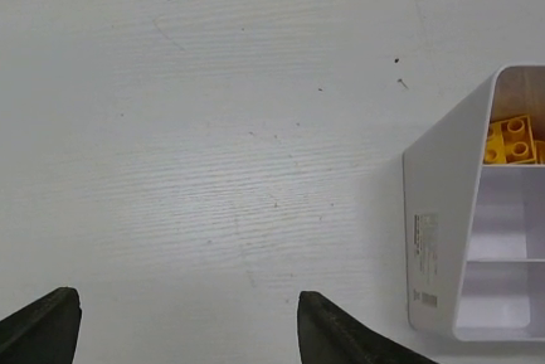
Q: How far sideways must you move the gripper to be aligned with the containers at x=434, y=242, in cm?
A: About 15.6 centimeters to the right.
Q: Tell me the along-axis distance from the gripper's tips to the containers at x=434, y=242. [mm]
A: Roughly 126 millimeters.
